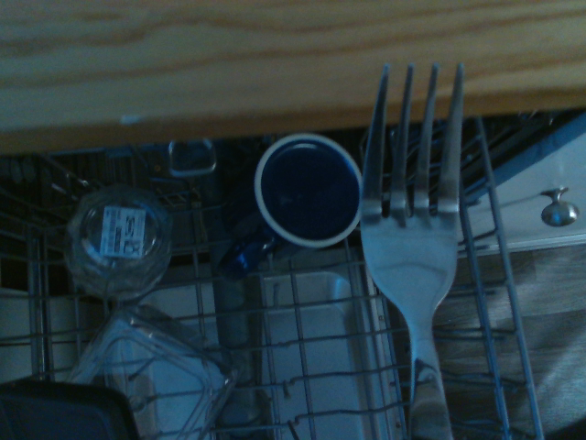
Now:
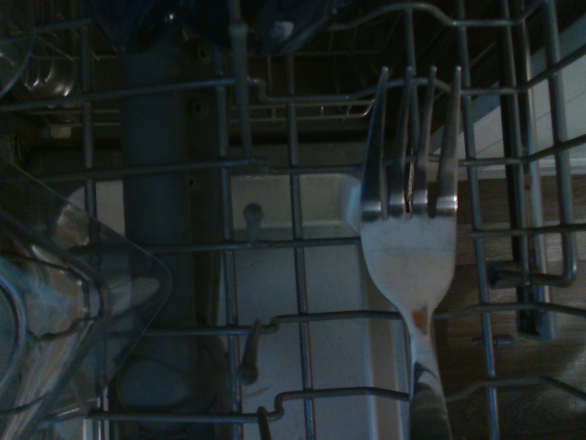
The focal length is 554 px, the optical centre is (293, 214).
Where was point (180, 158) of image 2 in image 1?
[243, 304]
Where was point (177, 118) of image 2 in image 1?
[240, 286]
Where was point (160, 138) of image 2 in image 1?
[233, 297]
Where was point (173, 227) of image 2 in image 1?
[241, 339]
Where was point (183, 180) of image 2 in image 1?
[244, 315]
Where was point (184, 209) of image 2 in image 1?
[245, 329]
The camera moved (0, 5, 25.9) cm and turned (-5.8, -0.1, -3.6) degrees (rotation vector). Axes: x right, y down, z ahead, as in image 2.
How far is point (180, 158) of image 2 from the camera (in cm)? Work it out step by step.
Same point in image 1: (243, 304)
Lens distortion: small
Corrected for the turn = (243, 304) rotated by (5.8, 0.1, 3.6) degrees = (241, 244)
Disparity in y = 244 - 158 = 86 px
Pixels from centre = 244 - 214 = 30 px
Depth = (focal length * move down - pixels from centre * move ahead) / disparity = (554 * 5 - 30 * 25.9) / 86 = (2770 - 777) / 86 = 1993 / 86 = 23.2 cm
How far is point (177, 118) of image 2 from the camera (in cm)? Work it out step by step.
Same point in image 1: (240, 286)
Lens distortion: small
Corrected for the turn = (240, 286) rotated by (5.8, 0.1, 3.6) degrees = (239, 226)
Disparity in y = 226 - 118 = 108 px
Pixels from centre = 226 - 214 = 12 px
Depth = (focal length * move down - pixels from centre * move ahead) / disparity = (554 * 5 - 12 * 25.9) / 108 = (2770 - 310.8) / 108 = 2459.2 / 108 = 22.8 cm
